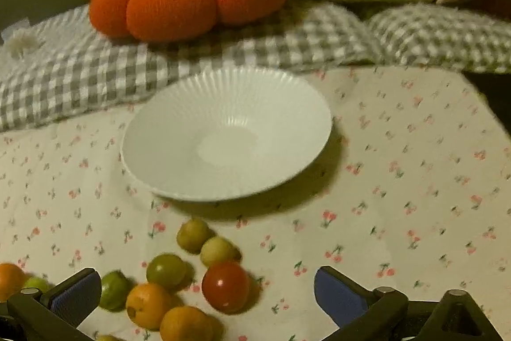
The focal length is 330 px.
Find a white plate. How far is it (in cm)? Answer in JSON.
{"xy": [227, 133], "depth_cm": 36.6}
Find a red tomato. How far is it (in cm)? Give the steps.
Position in the image: (224, 283)
Endpoints: (209, 268), (244, 304)
Size in pixels = √((244 - 209)² + (304 - 268)²) = 50 px
Actual size ≈ 3.6 cm
Distance from the camera = focal length × actual size / size in pixels = 330 × 3.6 / 50 = 23.8 cm
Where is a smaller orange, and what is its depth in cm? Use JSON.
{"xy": [148, 303], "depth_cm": 22.4}
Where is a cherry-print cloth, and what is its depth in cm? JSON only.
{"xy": [419, 197], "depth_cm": 25.9}
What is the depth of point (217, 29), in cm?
45.2
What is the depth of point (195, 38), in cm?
45.0
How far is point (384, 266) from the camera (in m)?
0.227
